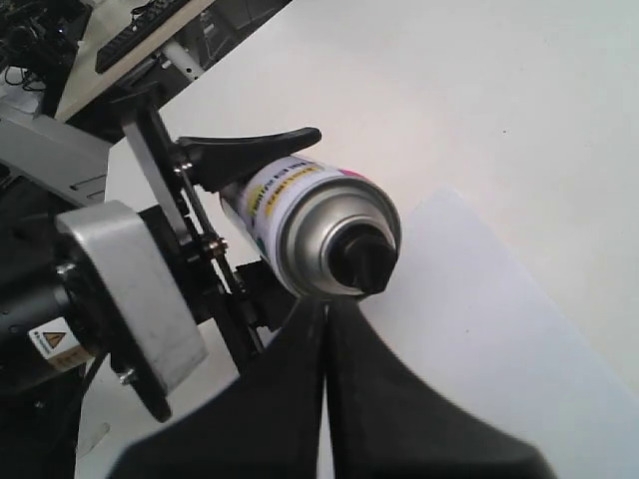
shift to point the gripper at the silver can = Left by 0.01 meters, up by 0.01 meters.
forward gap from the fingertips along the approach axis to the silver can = 0.09 meters.
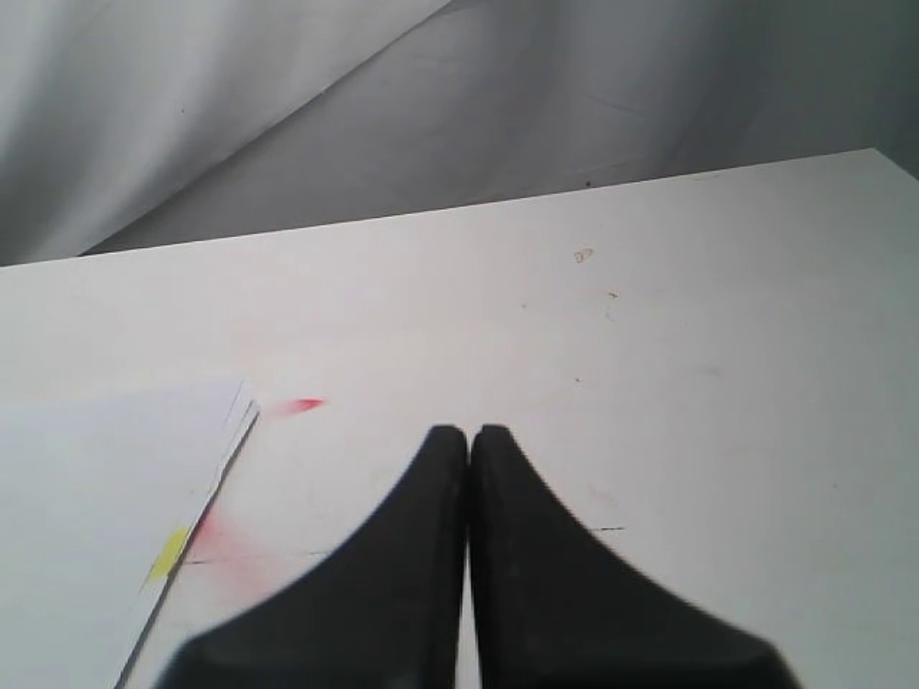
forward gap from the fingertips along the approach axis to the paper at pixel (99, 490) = 0.25 meters.
